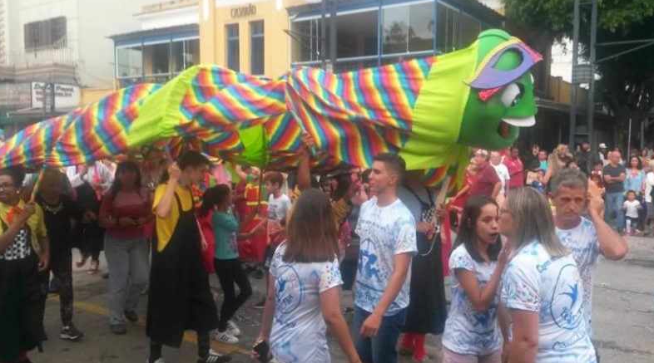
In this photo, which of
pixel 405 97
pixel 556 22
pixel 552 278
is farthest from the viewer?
pixel 556 22

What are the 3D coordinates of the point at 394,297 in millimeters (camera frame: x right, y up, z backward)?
(387, -665, -3340)

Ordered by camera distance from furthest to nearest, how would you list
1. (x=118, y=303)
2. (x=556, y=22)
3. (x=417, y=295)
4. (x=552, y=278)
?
(x=556, y=22) → (x=118, y=303) → (x=417, y=295) → (x=552, y=278)

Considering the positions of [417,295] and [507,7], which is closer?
[417,295]

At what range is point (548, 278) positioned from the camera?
2.53 m

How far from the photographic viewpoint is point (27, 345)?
4647 millimetres

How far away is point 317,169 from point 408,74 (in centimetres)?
208

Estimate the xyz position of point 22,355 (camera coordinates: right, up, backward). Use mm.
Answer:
(-2426, -1394, -4659)

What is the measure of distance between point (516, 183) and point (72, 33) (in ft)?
93.0

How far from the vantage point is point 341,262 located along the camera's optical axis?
5.84 meters

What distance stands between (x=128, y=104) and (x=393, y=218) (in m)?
2.54

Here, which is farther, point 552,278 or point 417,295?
point 417,295

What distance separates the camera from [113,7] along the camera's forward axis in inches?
1323

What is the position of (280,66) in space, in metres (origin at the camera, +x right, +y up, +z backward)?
(-2.00, 5.00, -25.27)

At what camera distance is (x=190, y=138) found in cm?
537

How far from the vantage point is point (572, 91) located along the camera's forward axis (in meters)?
16.3

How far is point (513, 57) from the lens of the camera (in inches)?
152

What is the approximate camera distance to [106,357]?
16.8ft

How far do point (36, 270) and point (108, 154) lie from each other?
3.72 ft

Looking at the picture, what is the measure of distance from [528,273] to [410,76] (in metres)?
1.98

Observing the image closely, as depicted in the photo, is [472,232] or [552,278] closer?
[552,278]

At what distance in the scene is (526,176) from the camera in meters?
15.1

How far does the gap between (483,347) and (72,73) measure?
108 ft
